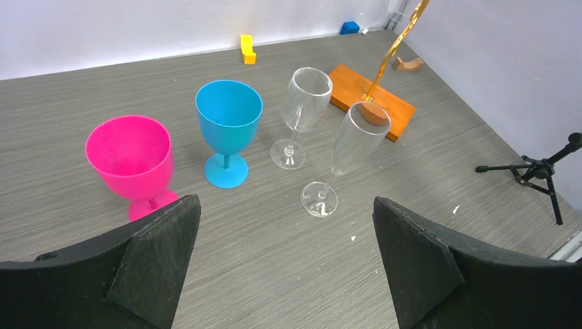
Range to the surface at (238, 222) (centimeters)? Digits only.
46.5
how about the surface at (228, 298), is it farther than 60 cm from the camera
no
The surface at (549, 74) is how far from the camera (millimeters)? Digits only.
633
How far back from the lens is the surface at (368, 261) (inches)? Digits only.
18.6
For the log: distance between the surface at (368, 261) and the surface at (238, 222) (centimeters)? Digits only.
21.7
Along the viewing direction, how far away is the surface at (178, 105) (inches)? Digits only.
22.5
